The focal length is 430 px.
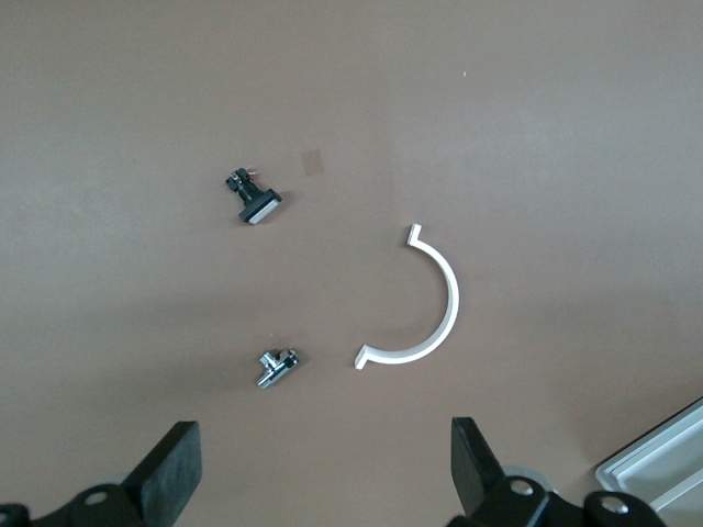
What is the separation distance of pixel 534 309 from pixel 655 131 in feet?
0.883

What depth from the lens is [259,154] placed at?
525 millimetres

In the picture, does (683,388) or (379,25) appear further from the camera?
(683,388)

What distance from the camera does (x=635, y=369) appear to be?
567mm

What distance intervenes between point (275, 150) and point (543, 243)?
359 millimetres

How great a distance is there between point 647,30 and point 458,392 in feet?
1.676

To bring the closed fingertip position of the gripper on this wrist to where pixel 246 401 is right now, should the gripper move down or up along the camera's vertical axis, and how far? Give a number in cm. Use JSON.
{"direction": "down", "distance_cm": 11.3}

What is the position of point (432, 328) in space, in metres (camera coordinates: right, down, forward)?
(0.100, 0.079, 0.554)

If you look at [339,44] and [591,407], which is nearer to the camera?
[339,44]

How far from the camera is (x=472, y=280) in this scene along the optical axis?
1.800 ft

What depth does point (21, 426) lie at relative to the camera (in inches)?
21.89

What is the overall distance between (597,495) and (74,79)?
2.090 feet

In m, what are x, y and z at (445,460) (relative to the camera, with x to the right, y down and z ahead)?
(0.123, 0.261, 0.575)

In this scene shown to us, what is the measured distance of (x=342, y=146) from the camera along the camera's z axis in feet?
1.726

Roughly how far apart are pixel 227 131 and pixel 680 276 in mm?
611

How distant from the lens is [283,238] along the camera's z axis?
0.537 metres

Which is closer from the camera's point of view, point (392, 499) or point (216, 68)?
point (216, 68)

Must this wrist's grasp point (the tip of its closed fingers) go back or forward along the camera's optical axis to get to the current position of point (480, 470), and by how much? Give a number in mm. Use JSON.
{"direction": "back", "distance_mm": 50}

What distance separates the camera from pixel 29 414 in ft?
1.820

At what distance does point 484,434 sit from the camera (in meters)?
0.573

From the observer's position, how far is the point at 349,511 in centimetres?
58.0

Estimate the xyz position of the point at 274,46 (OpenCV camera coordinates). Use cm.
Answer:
(-9.8, -26.8, 51.2)

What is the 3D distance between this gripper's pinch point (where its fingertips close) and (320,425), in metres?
0.429

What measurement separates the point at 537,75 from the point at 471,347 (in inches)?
13.87

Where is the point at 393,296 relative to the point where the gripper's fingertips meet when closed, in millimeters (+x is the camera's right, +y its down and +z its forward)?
(60, -25, 384)
